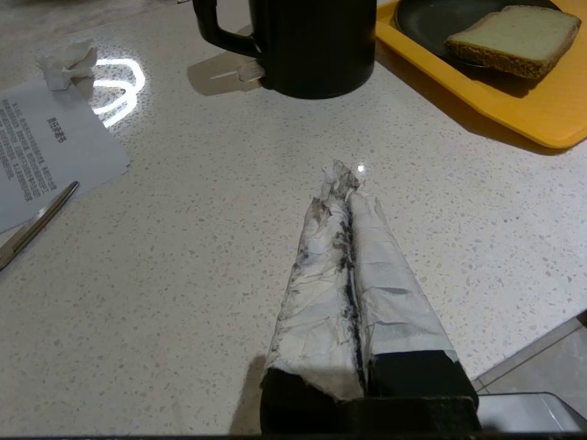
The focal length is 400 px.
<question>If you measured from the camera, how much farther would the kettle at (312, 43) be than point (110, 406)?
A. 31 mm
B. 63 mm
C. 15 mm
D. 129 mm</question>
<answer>D</answer>
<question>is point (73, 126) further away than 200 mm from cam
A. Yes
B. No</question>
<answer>A</answer>
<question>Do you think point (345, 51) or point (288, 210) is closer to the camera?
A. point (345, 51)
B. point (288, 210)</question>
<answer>B</answer>
